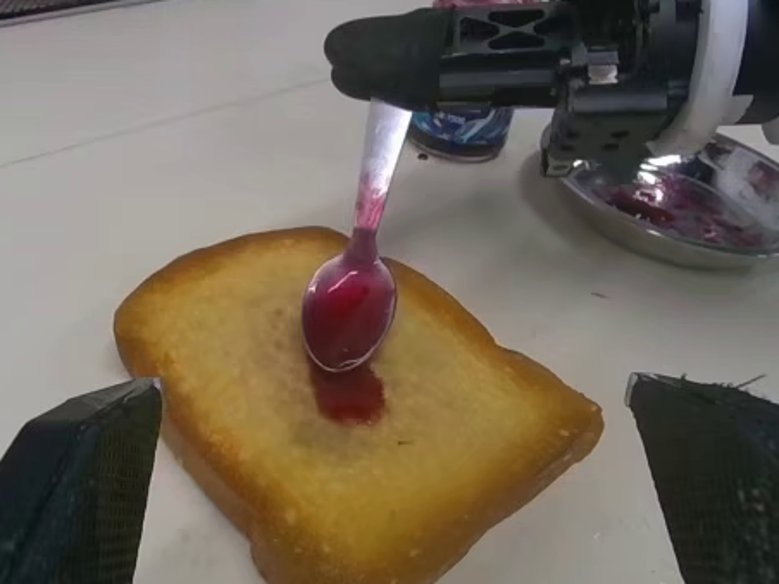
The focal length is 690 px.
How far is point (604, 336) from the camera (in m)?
0.27
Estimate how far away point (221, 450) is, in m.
0.18
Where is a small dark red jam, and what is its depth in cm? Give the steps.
Pixel: (348, 395)
Opposite edges: (314, 392), (383, 392)
Span in pixels = 383 − 314 = 69 px
Actual span ≈ 2.0 cm
Distance = focal length × actual span ÷ span in pixels = 690 × 2.0 ÷ 69 = 20.0 cm
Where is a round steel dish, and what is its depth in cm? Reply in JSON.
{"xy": [700, 205], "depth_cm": 35.8}
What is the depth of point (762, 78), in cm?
20.9
